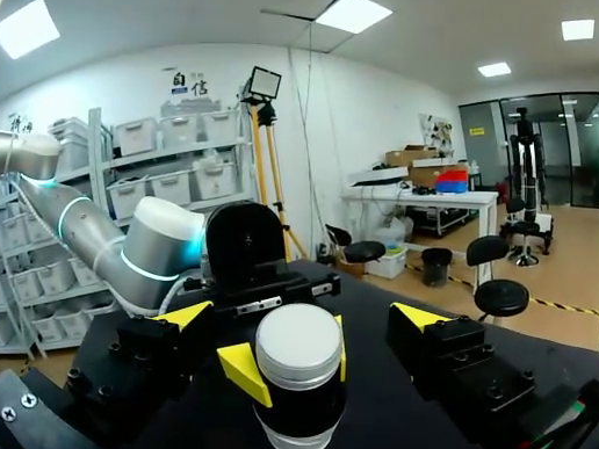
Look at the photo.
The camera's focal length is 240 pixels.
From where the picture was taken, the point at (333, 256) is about 265.4 cm away.
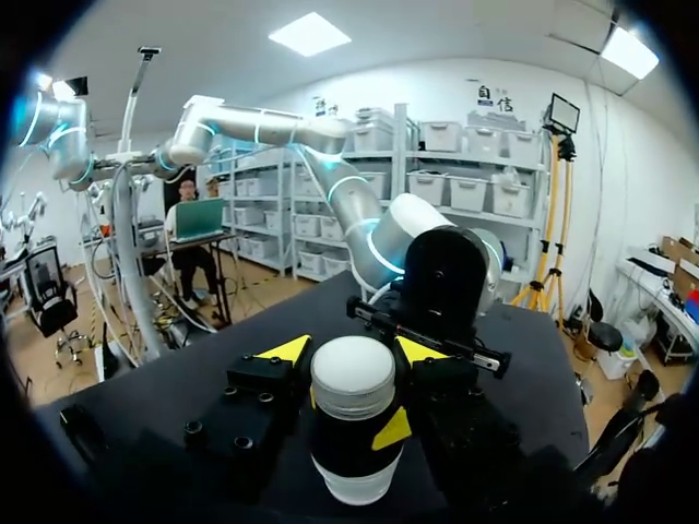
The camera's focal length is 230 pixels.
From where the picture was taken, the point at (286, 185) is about 236.1 cm away.
